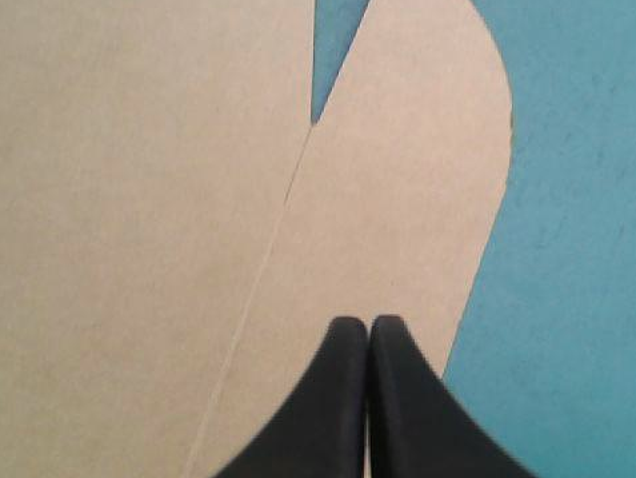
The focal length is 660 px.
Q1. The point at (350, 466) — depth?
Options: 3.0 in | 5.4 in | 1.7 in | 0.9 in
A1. 3.0 in

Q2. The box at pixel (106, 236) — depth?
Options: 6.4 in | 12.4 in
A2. 12.4 in

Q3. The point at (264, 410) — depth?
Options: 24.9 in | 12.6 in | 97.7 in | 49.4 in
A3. 12.6 in

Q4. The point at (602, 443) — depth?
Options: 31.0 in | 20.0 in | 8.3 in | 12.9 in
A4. 12.9 in

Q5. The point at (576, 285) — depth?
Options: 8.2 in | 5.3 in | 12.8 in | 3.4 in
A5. 12.8 in

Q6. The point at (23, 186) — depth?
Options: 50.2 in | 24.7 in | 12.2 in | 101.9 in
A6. 12.2 in

